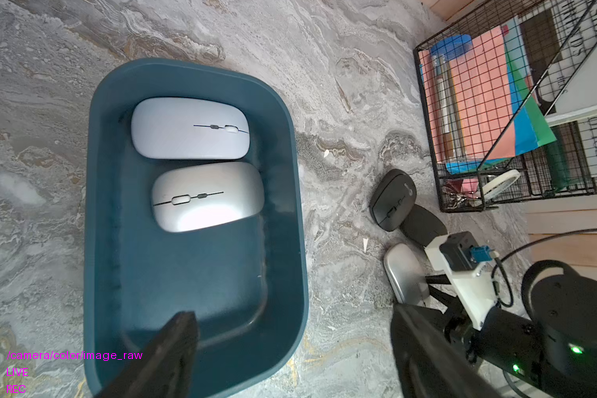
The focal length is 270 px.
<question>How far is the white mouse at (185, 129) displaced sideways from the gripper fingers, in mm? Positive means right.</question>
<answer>-103</answer>
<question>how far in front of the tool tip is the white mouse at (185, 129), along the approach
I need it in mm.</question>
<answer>179</answer>
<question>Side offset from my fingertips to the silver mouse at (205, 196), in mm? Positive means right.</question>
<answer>-83</answer>
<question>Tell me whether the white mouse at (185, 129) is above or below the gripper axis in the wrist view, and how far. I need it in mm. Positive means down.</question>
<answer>-5</answer>
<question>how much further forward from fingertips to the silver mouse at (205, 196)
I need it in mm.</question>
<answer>150</answer>
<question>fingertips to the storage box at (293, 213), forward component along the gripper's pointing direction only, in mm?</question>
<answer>150</answer>
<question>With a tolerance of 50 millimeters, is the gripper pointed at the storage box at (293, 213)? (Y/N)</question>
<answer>N.</answer>
